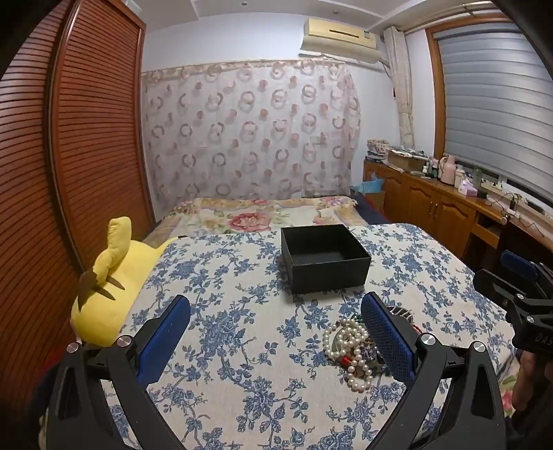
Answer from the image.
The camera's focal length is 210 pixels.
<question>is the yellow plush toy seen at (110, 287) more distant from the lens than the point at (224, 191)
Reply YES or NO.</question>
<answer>NO</answer>
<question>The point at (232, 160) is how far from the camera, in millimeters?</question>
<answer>2050 mm</answer>
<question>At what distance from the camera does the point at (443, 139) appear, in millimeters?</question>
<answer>1415 mm</answer>
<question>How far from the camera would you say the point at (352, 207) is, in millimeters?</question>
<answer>1431 mm</answer>
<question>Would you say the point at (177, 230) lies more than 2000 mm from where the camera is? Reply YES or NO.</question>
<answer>NO</answer>
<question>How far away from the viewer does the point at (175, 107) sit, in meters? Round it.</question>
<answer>1.70 m</answer>
